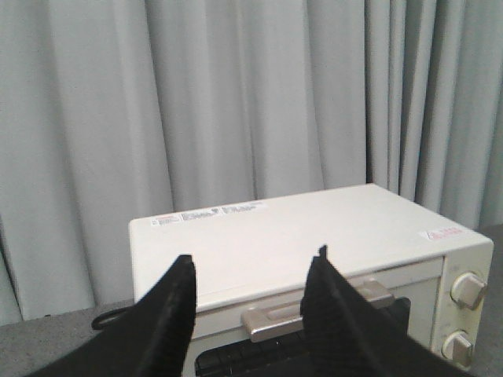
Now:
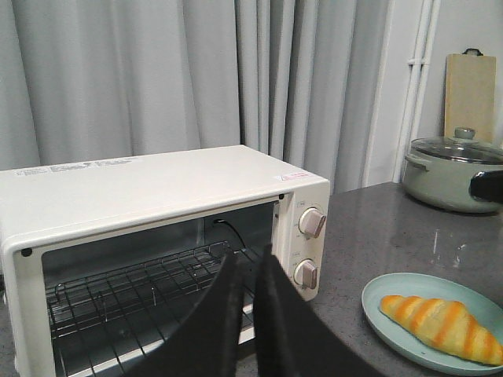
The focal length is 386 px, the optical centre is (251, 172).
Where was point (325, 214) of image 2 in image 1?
[486, 282]
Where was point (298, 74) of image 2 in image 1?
[434, 93]
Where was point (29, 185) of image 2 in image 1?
[165, 238]
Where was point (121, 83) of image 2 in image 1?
[245, 120]
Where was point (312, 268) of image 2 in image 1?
[467, 343]
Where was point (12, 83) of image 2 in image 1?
[150, 129]
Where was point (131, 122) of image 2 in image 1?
[254, 157]
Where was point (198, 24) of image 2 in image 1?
[322, 53]
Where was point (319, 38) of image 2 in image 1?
[460, 51]
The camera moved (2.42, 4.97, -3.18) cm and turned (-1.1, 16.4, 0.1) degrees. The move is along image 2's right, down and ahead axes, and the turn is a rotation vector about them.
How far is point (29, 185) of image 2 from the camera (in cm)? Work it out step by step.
Match in image 1: (165, 238)
Lens distortion: small
Corrected for the turn = (165, 238) rotated by (1.1, -16.4, -0.1) degrees = (38, 238)
Disparity in y = 238 − 185 = 53 px
Pixels from centre = 238 − 172 = 66 px
Depth = (focal length × move down − pixels from centre × move ahead) ÷ disparity = (386 × 4.97 − 66 × (-3.18)) ÷ 53 = (1918.42 − (-209.88)) ÷ 53 = 2128.3 ÷ 53 = 40.2 cm
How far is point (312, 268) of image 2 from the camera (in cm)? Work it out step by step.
Match in image 1: (467, 343)
Lens distortion: small
Corrected for the turn = (467, 343) rotated by (1.1, -16.4, -0.1) degrees = (338, 317)
Disparity in y = 317 − 268 = 49 px
Pixels from centre = 317 − 172 = 145 px
Depth = (focal length × move down − pixels from centre × move ahead) ÷ disparity = (386 × 4.97 − 145 × (-3.18)) ÷ 49 = (1918.42 − (-461.1)) ÷ 49 = 2379.52 ÷ 49 = 48.6 cm
